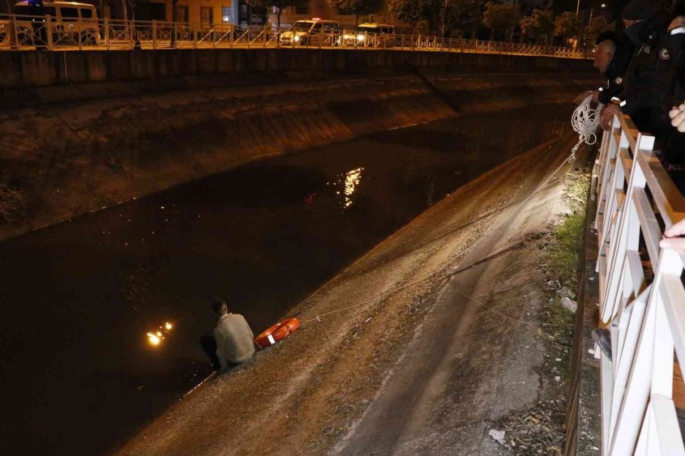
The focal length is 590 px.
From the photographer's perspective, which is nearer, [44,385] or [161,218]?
[44,385]

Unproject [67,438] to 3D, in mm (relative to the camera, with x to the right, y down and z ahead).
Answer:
(-3181, 2439, 6829)

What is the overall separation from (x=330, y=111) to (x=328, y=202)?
32.0 ft

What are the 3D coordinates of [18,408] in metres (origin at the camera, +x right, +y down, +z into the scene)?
(-3.97, 2.21, 7.22)

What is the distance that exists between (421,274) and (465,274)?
125cm

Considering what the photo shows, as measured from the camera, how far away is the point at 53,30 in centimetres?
1691

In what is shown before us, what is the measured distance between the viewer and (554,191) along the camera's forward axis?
10236 mm

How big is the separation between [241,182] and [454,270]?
395 inches

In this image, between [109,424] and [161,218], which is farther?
[161,218]

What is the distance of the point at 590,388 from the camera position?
12.2 feet

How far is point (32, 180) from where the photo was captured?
1325 centimetres

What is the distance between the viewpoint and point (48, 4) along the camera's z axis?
20.2m

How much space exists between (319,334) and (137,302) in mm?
3670

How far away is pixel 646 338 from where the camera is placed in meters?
2.37

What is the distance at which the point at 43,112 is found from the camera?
14877mm

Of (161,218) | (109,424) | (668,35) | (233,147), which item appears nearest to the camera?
(668,35)

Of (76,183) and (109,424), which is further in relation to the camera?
(76,183)

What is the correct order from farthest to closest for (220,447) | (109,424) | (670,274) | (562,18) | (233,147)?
(562,18), (233,147), (109,424), (220,447), (670,274)

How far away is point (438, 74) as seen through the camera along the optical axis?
35.1 meters

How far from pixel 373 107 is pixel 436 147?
459 centimetres

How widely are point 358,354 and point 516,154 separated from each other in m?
19.5

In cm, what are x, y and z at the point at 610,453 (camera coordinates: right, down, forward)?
(120, 101, 265)

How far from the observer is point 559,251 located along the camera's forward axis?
271 inches
